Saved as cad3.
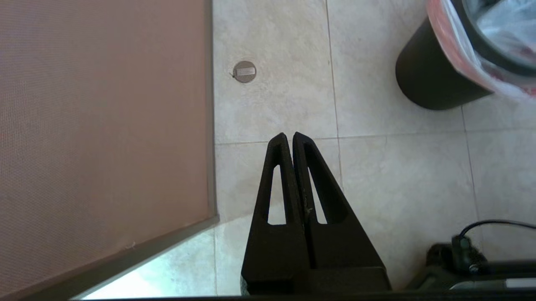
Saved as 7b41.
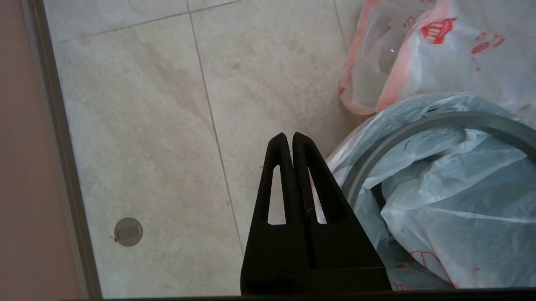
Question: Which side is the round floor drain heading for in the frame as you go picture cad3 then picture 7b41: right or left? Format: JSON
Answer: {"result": "left"}

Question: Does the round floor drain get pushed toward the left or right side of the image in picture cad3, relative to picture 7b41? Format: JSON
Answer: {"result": "right"}

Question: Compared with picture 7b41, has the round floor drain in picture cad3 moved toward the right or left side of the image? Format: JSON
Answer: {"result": "right"}

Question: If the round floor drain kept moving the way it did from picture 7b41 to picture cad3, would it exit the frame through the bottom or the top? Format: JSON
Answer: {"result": "the top"}

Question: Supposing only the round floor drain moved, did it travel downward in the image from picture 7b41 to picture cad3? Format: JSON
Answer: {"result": "no"}

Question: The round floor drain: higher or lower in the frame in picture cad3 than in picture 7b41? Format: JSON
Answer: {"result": "higher"}

